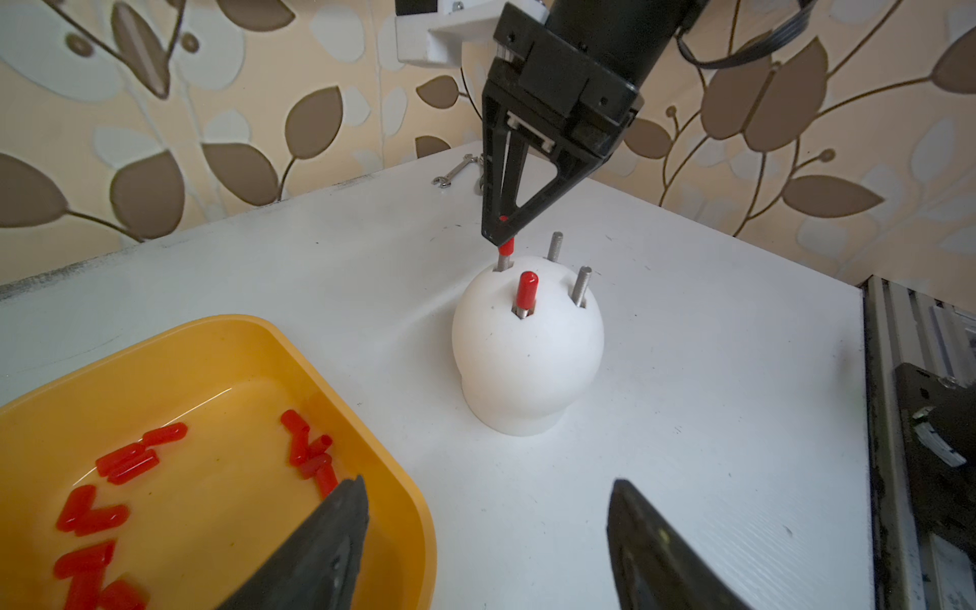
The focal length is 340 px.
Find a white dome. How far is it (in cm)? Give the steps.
Position in the image: (527, 364)
Endpoints: (454, 357), (602, 319)
Apparent size = √((602 - 454)² + (357 - 319)²) = 153 px
Real size ≈ 11.1 cm
Depth = focal length × real size / apparent size = 340 × 11.1 / 153 = 24.7 cm
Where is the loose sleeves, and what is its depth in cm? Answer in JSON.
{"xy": [126, 462], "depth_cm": 22.5}
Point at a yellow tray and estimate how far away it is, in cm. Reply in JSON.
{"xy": [221, 501], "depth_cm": 22.2}
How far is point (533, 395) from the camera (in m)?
0.234
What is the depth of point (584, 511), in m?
0.242
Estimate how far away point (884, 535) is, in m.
0.252
